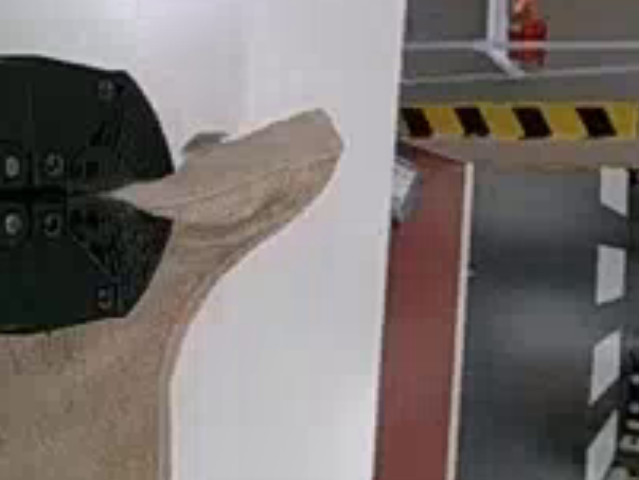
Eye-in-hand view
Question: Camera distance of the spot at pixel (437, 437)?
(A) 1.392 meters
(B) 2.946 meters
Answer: (B)

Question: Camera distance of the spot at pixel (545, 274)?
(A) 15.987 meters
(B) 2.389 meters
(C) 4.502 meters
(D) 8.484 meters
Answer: (C)

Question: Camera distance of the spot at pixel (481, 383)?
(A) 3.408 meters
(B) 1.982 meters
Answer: (A)

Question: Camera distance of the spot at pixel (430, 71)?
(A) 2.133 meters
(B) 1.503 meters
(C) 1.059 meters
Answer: (A)

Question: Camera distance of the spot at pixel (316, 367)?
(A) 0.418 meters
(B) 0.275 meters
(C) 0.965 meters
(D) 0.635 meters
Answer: (A)

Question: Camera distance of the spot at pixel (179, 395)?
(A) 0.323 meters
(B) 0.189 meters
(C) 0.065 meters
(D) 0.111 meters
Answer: (A)

